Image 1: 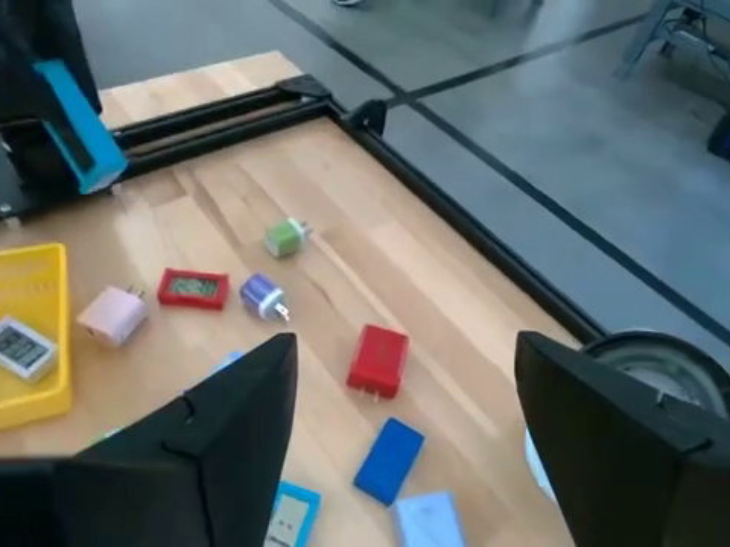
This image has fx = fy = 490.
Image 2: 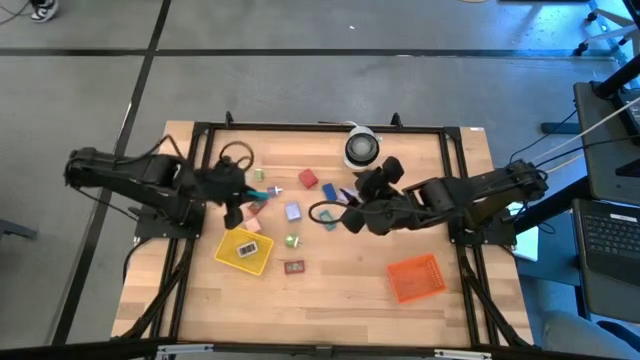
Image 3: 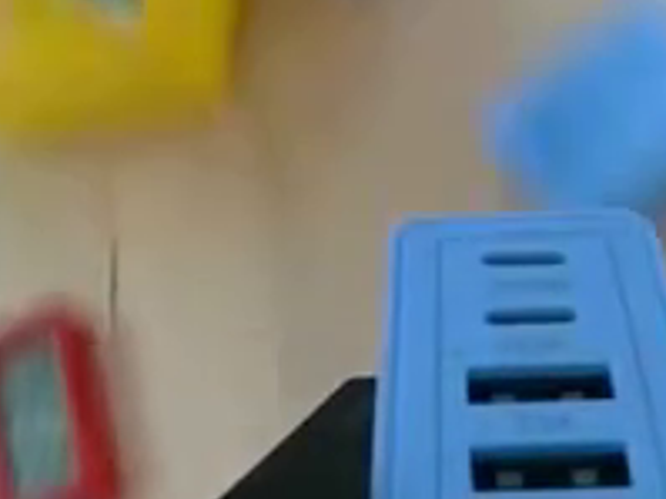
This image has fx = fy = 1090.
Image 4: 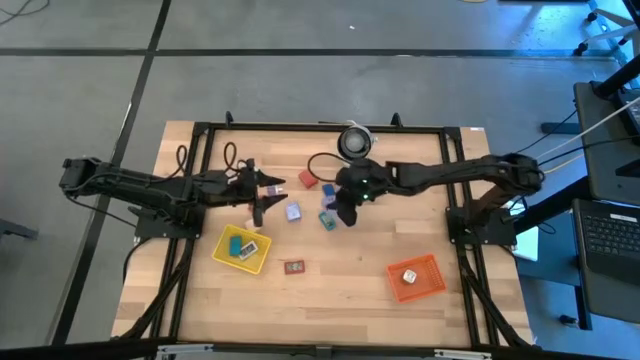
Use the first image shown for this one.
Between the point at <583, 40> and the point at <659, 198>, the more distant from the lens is the point at <583, 40>.
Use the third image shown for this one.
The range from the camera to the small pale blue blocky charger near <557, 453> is 0.08 metres.
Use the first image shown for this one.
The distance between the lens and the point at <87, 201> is 0.55 metres.
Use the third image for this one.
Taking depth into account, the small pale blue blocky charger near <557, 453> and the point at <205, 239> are 0.25 metres apart.
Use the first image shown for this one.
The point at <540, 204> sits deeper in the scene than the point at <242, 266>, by 1.48 metres.
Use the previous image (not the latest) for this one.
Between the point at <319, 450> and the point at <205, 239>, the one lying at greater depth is the point at <205, 239>.
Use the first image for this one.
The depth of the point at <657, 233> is 2.00 metres.
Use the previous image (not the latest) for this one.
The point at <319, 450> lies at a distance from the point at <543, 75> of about 0.19 metres.
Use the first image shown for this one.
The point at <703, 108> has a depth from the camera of 2.72 metres.
